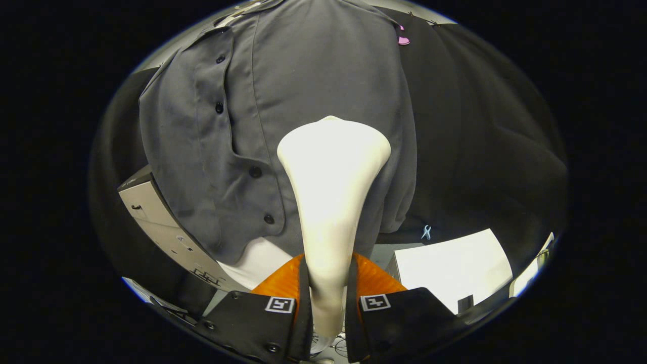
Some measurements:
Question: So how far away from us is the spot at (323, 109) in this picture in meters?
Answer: 0.15 meters

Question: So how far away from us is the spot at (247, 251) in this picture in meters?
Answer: 0.24 meters

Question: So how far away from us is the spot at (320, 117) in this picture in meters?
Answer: 0.16 meters

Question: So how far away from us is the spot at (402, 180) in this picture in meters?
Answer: 0.22 meters

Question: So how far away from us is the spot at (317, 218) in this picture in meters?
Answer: 0.12 meters

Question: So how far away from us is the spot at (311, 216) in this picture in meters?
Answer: 0.12 meters

